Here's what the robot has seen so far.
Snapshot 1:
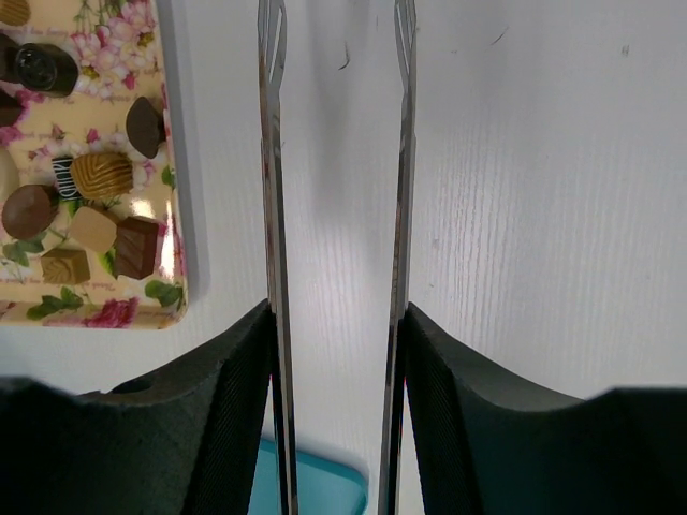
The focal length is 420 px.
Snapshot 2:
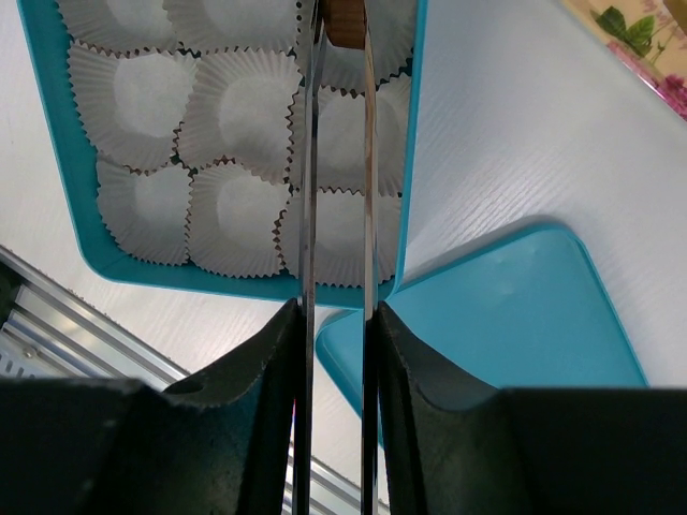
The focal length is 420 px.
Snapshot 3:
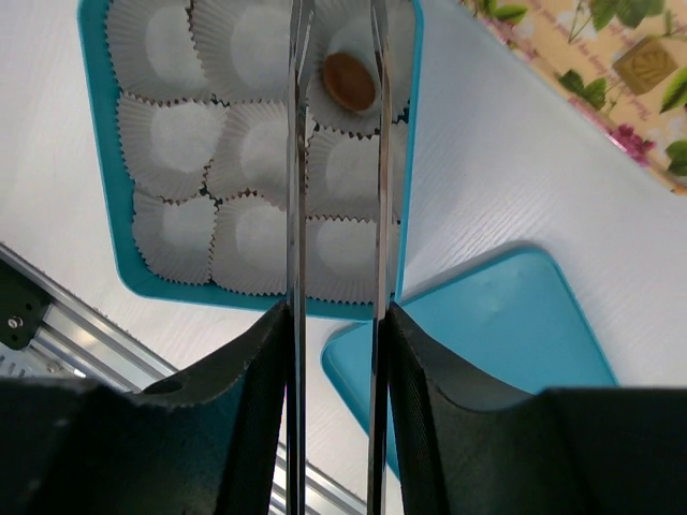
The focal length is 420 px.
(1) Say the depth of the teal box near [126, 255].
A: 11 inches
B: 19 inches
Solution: A
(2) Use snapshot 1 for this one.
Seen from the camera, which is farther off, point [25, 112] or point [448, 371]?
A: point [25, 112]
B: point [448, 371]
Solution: A
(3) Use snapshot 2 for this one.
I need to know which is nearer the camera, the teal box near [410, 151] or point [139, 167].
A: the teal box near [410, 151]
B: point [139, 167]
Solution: A
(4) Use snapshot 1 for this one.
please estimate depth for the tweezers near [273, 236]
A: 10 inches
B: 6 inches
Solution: A
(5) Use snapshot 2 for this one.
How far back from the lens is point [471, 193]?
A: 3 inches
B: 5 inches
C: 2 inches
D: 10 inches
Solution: D
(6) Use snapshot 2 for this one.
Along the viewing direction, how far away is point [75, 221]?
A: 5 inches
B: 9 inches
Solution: B
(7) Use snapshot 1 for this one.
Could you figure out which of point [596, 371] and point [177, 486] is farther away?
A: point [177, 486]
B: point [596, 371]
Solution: B
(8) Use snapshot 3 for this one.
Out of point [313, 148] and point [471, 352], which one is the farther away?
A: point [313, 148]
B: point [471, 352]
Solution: B
